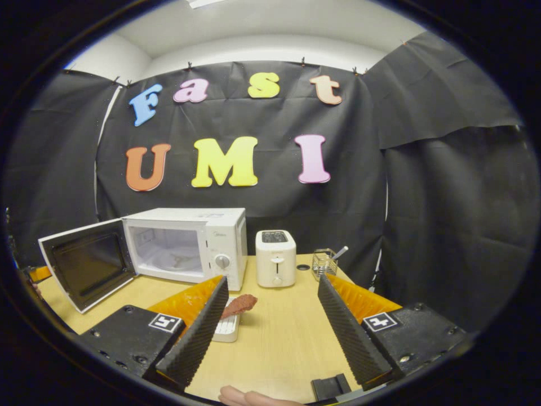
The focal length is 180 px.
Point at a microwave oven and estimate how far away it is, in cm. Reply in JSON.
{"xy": [176, 244], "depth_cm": 75.0}
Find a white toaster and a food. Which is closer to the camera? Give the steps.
White toaster: at (273, 240), depth: about 60.0 cm
Food: at (240, 305), depth: about 33.3 cm
Depths: 33.3 < 60.0
Closer: food
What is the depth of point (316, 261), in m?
0.608
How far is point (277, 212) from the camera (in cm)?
93.1
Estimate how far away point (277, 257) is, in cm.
52.0
